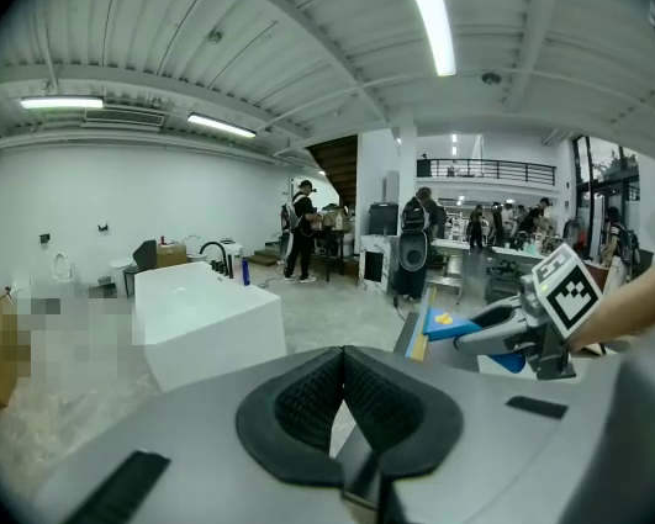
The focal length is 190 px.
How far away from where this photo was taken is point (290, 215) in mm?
2685

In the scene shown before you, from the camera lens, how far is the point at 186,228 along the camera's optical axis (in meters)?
3.184

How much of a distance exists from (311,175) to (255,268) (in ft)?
11.168

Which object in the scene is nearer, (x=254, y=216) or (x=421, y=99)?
(x=421, y=99)

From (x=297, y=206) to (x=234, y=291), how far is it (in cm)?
183.3

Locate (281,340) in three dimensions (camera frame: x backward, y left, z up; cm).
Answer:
(-113.9, 29.8, -50.9)

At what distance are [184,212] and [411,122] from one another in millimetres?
4276

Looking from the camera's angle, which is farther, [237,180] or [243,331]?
[237,180]

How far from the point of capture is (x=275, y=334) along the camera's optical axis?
1.095 meters

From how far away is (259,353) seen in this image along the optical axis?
1013mm

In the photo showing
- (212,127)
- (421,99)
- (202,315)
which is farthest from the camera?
(212,127)

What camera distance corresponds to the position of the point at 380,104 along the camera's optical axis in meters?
2.166

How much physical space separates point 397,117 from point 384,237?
193.4 cm

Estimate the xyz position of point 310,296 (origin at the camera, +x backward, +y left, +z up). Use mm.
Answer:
(-2461, 233, -462)

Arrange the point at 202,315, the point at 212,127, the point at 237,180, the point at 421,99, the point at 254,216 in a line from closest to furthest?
1. the point at 202,315
2. the point at 421,99
3. the point at 212,127
4. the point at 237,180
5. the point at 254,216

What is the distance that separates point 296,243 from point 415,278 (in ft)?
5.805

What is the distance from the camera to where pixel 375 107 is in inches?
83.60

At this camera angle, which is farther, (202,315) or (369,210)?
(369,210)

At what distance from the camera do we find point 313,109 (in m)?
2.481

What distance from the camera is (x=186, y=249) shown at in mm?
3238

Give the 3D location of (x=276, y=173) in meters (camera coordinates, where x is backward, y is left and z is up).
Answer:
(-4.637, 1.373, 2.369)

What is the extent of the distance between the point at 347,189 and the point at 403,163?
2.311 metres

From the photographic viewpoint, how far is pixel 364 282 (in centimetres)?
268.8
